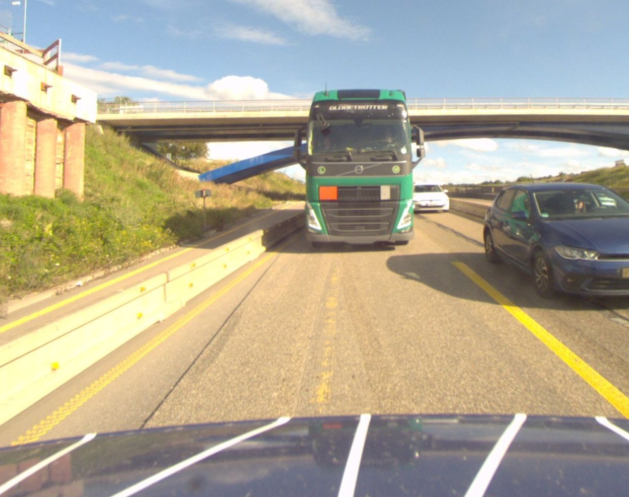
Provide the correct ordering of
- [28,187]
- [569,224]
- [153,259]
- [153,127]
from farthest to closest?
[153,127]
[28,187]
[153,259]
[569,224]

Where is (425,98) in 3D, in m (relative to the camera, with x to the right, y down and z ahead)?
(9.71, -12.88, 37.41)

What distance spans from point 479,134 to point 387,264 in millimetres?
40303

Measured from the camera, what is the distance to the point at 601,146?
149ft

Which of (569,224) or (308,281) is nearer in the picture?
(569,224)

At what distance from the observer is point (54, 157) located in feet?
54.3

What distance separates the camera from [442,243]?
11730 millimetres

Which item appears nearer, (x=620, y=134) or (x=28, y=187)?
(x=28, y=187)

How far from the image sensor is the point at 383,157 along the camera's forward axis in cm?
1021

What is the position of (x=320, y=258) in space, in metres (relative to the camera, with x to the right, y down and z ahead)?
(0.21, 0.20, 10.27)

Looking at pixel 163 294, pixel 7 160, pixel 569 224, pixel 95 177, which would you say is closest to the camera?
pixel 163 294

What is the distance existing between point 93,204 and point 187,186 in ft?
34.3

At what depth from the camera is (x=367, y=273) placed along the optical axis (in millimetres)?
8462

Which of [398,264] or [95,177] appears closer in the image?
[398,264]

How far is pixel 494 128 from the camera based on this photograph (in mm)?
39797

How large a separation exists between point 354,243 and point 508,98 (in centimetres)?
3382

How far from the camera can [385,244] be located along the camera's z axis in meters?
12.1

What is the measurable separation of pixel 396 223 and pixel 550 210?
3448mm

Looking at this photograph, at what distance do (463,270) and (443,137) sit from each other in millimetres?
39809

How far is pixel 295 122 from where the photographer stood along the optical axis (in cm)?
4075

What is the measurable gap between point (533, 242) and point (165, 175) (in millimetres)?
24485

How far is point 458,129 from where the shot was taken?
131ft

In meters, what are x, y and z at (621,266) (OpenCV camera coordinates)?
(3.96, 0.24, 5.54)
